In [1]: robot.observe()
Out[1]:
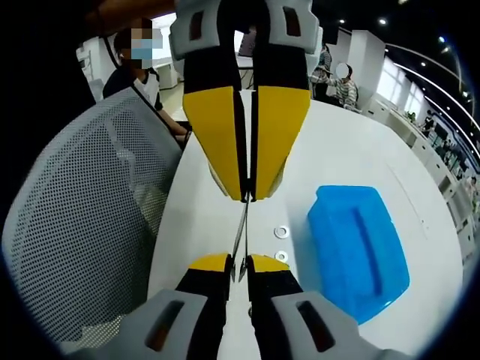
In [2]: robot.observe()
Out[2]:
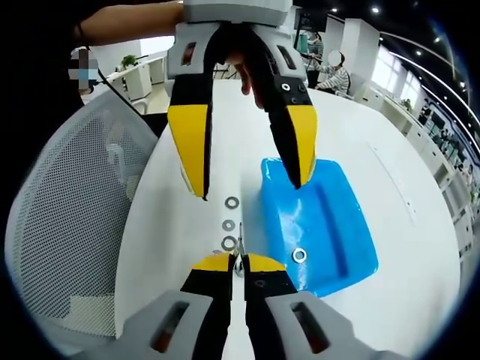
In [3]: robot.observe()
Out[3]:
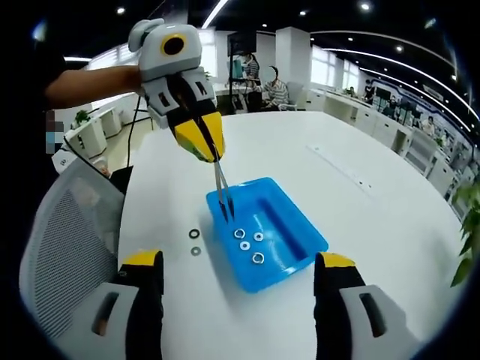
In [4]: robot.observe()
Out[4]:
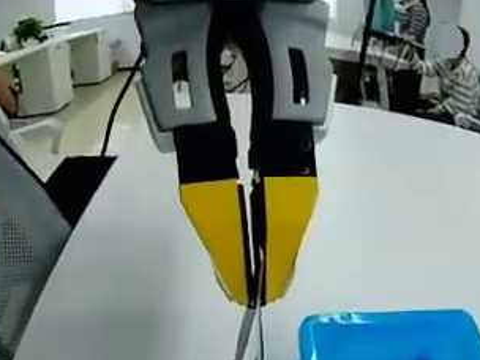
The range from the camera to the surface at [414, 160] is 50.3 cm.
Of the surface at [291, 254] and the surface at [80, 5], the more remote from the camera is the surface at [80, 5].
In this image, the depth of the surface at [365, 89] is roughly 221.1 cm.
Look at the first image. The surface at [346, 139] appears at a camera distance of 39.0 cm.
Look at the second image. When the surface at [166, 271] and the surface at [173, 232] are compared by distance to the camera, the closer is the surface at [166, 271].
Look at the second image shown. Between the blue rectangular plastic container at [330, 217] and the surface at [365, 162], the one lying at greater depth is the surface at [365, 162].
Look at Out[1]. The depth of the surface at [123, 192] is 16.3 cm.
